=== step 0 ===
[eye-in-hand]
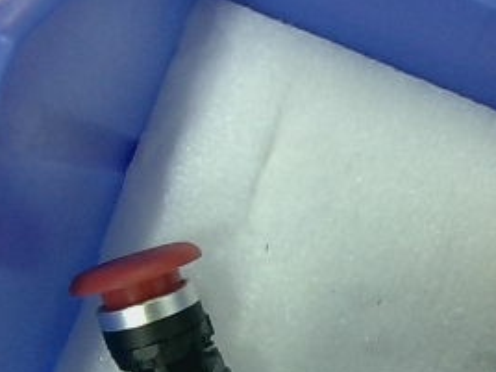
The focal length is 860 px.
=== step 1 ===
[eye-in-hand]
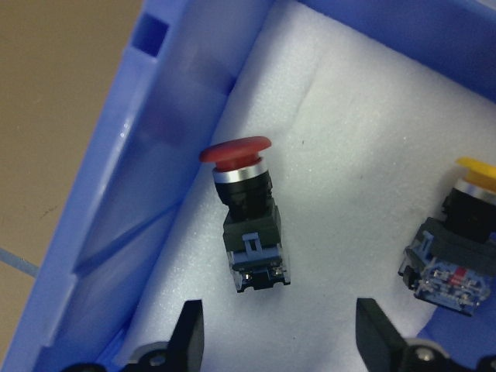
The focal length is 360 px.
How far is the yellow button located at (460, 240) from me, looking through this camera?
about 18.2cm
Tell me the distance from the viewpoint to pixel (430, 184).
about 20.7cm
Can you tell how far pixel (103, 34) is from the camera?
about 23.8cm
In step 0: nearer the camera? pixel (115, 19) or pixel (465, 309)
pixel (115, 19)
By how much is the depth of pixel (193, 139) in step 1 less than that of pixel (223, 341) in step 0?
9.0cm
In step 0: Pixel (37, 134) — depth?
about 19.8cm
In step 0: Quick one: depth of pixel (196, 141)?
about 27.4cm
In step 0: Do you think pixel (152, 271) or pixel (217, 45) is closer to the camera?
pixel (152, 271)
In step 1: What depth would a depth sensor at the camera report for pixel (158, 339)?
about 23.8cm
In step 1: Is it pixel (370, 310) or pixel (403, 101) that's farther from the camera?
pixel (403, 101)
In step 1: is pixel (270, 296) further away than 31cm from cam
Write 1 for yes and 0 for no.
0
